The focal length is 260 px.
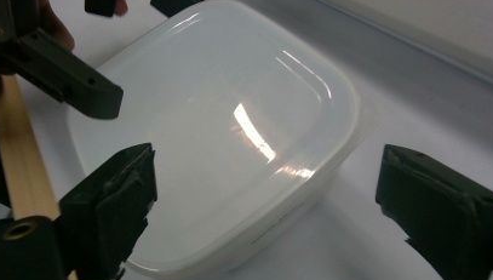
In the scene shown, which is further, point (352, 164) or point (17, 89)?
point (17, 89)

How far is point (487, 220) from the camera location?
60mm

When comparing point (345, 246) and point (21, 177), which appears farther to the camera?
point (21, 177)

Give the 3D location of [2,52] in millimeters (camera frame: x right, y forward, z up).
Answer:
(-93, 99, 33)

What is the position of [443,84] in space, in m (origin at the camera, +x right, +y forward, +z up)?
(0.124, 0.166, 0.035)

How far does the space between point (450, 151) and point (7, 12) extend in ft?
0.709

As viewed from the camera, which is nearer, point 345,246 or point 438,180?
point 438,180

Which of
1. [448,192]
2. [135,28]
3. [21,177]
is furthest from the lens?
[135,28]

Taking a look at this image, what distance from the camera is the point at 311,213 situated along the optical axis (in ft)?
0.484

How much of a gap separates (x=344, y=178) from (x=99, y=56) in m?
0.251

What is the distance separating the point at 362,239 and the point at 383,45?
0.447 feet

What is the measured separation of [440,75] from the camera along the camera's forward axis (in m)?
0.169

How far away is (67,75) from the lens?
0.102 metres

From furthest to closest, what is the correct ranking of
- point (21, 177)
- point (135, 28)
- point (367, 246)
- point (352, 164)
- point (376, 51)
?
point (135, 28), point (21, 177), point (376, 51), point (352, 164), point (367, 246)

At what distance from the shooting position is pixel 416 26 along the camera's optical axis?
174 millimetres

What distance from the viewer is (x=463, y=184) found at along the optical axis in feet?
0.220

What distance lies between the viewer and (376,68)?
182 mm

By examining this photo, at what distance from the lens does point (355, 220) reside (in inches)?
5.54

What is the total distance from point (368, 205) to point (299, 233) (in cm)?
4.0

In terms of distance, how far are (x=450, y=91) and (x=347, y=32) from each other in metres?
0.083

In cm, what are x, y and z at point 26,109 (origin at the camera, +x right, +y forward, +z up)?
(-22.5, 26.3, 3.1)

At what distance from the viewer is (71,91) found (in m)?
0.104

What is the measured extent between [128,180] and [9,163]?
248mm
